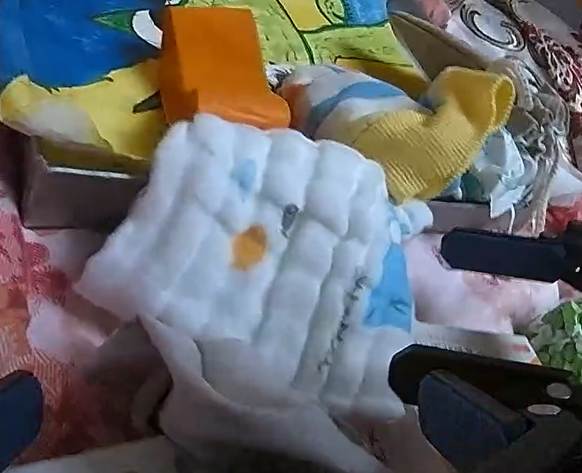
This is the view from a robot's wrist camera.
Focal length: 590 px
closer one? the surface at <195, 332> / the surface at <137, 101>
the surface at <195, 332>
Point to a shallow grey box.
<67, 197>
